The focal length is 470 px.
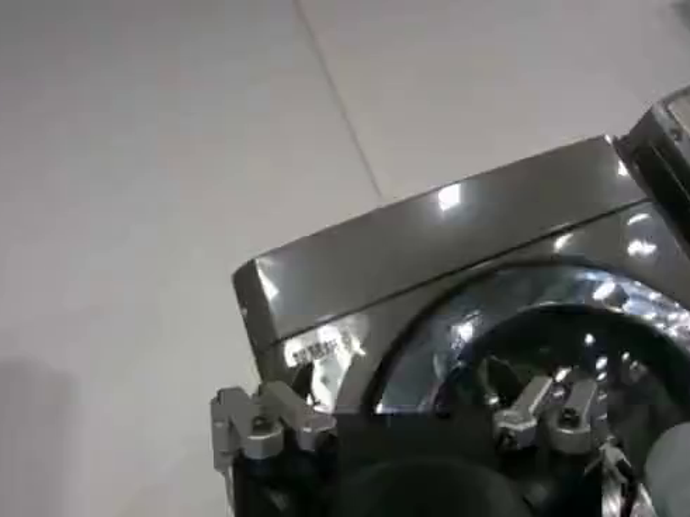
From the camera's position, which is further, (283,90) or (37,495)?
(283,90)

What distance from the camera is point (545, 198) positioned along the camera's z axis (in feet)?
2.27

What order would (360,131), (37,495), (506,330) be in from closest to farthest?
(506,330), (37,495), (360,131)

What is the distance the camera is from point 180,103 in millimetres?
1807

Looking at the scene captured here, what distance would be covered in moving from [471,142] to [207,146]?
96.3cm

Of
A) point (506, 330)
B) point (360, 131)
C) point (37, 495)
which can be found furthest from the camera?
point (360, 131)

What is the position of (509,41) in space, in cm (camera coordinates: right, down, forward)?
(68.2, -89.8, 187.1)

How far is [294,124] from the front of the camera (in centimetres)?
174.7

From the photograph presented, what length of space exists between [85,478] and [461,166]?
150.1 centimetres

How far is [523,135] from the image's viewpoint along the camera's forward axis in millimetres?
1689

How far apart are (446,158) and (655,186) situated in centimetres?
93.5

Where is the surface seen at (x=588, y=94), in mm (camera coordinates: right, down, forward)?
(958, -645, 1753)

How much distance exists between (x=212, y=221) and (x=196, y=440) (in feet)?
2.27

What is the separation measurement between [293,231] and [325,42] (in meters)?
0.85

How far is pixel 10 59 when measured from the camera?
1.93 meters

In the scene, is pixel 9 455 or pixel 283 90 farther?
pixel 283 90

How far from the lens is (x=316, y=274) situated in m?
0.67

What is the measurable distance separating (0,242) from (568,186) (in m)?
1.74

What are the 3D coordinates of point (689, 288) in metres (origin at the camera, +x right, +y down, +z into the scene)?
(0.500, 0.044, 0.630)

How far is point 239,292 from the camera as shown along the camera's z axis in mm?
702

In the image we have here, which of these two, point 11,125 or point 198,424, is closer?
point 198,424

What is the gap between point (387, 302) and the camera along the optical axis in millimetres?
646

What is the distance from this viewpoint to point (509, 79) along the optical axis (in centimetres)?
179.4
